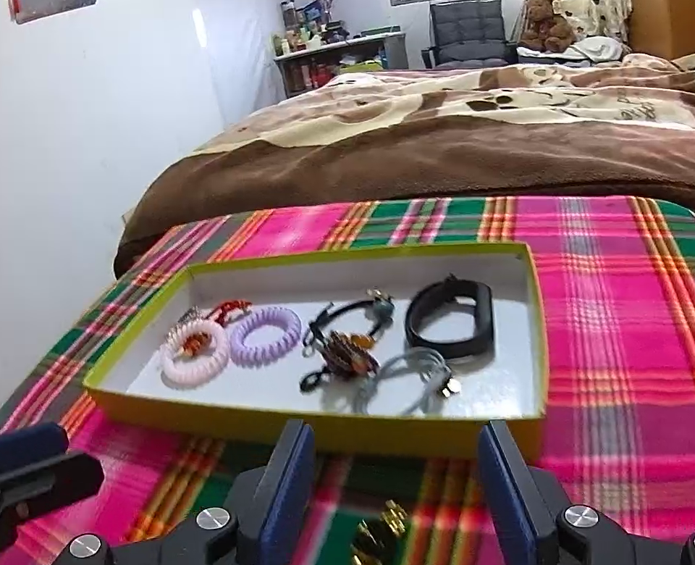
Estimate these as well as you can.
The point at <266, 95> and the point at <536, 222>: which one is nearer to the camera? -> point at <536, 222>
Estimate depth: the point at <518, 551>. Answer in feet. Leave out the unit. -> 0.2
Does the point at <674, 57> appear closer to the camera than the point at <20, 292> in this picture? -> no
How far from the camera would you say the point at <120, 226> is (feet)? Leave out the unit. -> 5.4
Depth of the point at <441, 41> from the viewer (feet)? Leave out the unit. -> 8.2
